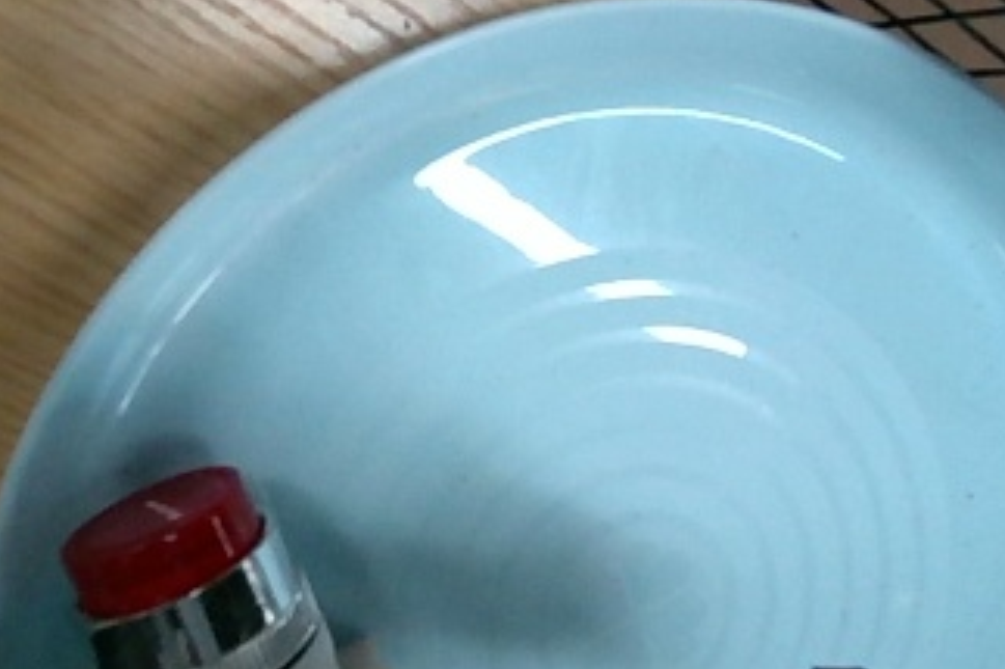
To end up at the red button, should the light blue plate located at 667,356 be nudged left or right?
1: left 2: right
1: left
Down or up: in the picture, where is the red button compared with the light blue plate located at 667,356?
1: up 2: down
2: down
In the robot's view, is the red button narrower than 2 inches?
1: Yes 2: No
1: Yes
